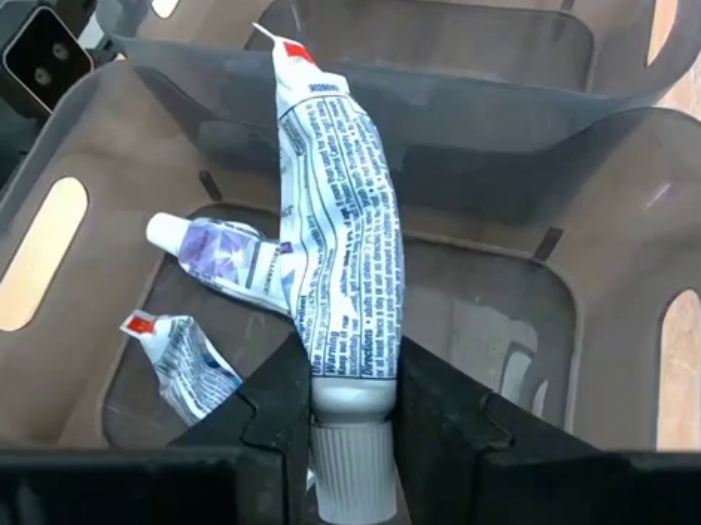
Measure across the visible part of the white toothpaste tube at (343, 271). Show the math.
Actual size ~ 2.6 cm
Edges: (283, 278), (403, 266)
Size in the image = sqrt((403 - 283)**2 + (278 - 266)**2) = 121 px
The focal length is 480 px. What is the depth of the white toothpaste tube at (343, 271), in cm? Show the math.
Distance from the camera = focal length * actual size / size in the image = 480 * 2.6 / 121 = 10.3 cm
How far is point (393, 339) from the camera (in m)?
0.09
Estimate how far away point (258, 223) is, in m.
0.23
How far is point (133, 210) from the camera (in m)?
0.21
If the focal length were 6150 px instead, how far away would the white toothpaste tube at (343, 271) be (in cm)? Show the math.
Distance from the camera = focal length * actual size / size in the image = 6150 * 2.6 / 121 = 132.1 cm
